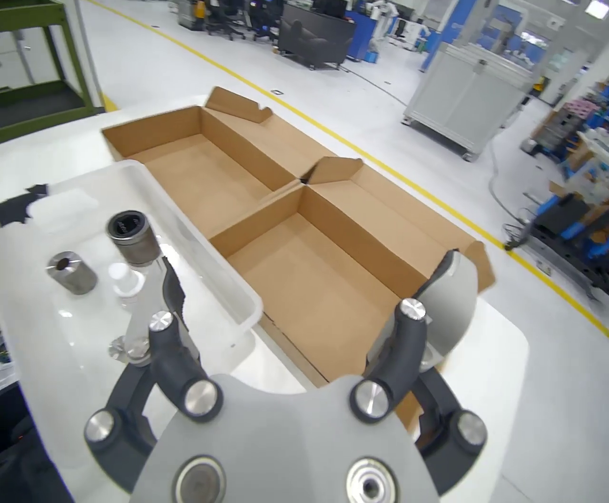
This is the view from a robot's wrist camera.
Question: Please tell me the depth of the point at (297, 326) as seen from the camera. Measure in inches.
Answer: ~12.8in

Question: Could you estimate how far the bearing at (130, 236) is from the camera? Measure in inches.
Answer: ~11.2in

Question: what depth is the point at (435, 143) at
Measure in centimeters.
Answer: ~238.5cm

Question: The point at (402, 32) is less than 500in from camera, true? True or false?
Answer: true

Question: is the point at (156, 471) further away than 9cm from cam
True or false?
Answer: false

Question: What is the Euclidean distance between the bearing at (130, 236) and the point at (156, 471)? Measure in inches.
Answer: ~12.1in

